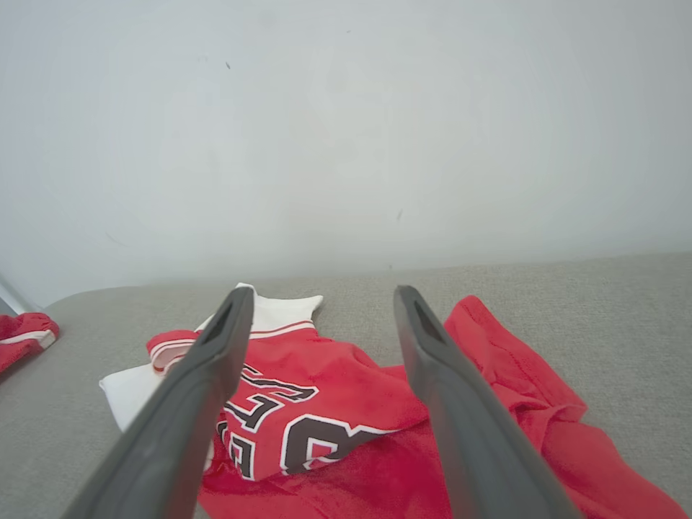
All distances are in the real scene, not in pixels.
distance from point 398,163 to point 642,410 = 0.348 m
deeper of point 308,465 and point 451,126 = point 451,126
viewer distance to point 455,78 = 0.392 m
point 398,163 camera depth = 0.463 m
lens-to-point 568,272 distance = 0.347 m
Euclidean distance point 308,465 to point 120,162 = 0.571 m
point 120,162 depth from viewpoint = 0.560 m
